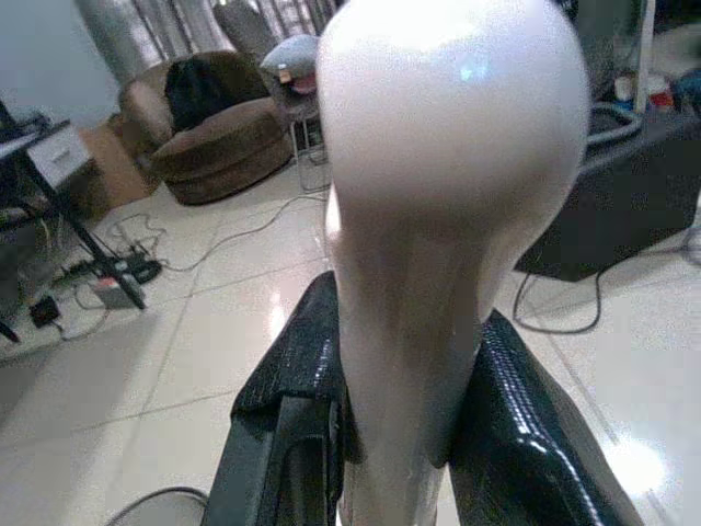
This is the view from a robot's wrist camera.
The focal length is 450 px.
How much distance lies between pixel (645, 141) and pixel (667, 156), point to point?
a: 7.8 cm
b: 2.4 cm
c: 4.3 cm
d: 1.4 cm
-> a
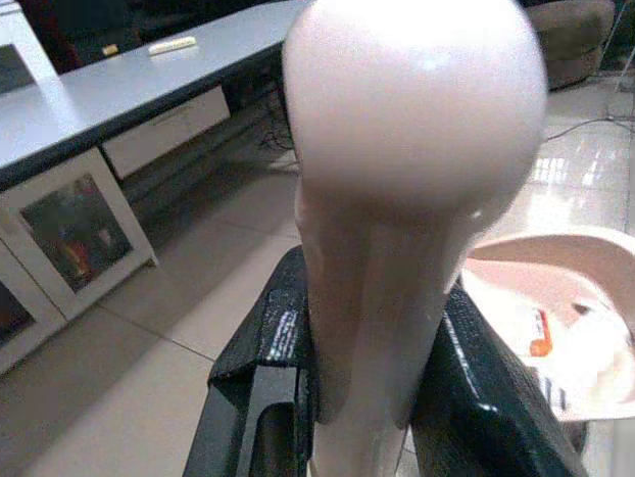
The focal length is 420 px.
How much distance lies between pixel (21, 47) and pixel (591, 280), point to point?
a: 129.6 cm
b: 64.3 cm
c: 15.8 cm
d: 31.9 cm
-> a
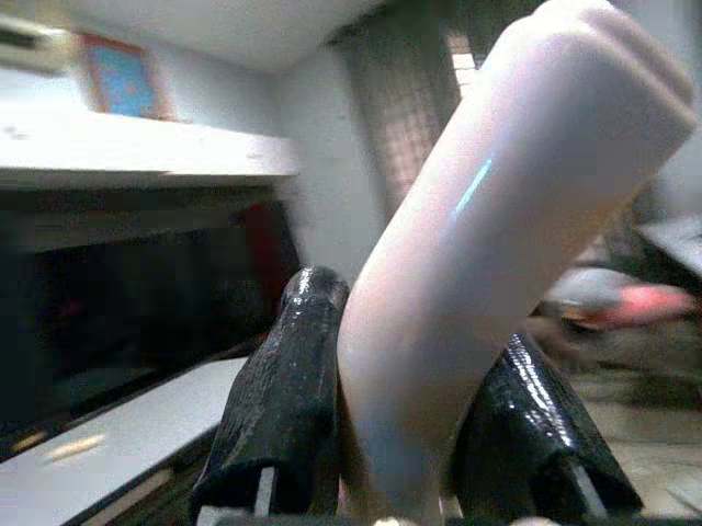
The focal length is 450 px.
How much distance lies between pixel (376, 367) and pixel (265, 393), point to point?
a: 1.5 cm
b: 2.8 cm
-> a
